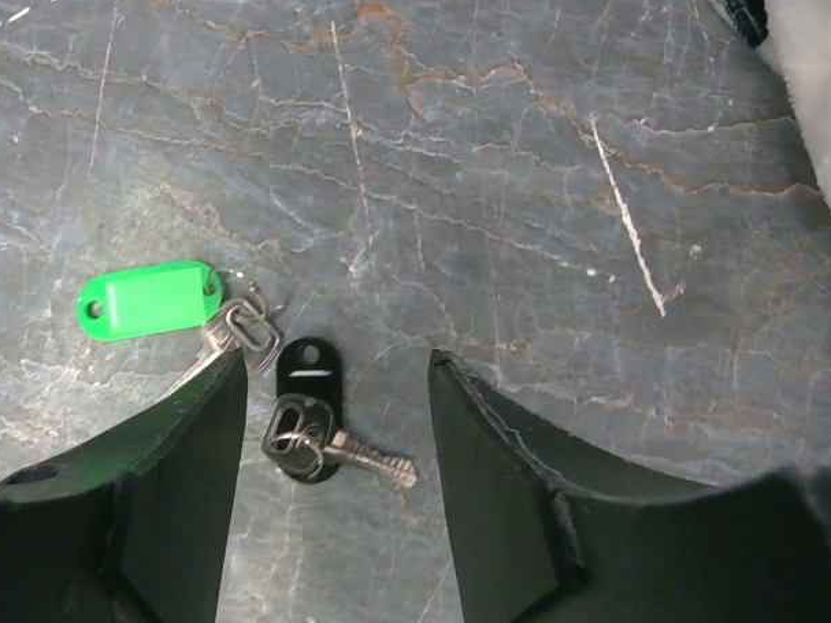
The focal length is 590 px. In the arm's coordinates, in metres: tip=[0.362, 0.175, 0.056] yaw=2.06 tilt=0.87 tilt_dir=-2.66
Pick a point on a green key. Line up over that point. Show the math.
Green key: pixel (151, 300)
Spot straight below the gripper: (338, 345)
Offset right in the picture ≈ -0.060 m
Offset up in the picture ≈ 0.015 m
Picture right, in the arm's axes = (cos(yaw), sin(yaw)) = (cos(2.06), sin(2.06)) = (-0.470, 0.883)
Picture up, in the arm's axes = (-sin(yaw), cos(yaw)) = (-0.883, -0.470)
Move = offset right * picture right + offset up * picture up = -0.060 * (-0.470, 0.883) + 0.015 * (-0.883, -0.470) = (0.015, -0.060) m
Goal = tip + move = (0.362, 0.175) + (0.015, -0.060) = (0.377, 0.115) m
Distance to move = sqrt(0.015^2 + (-0.060)^2) = 0.062 m
Lined up already (within 0.02 m)? 0.062 >= 0.02, so no
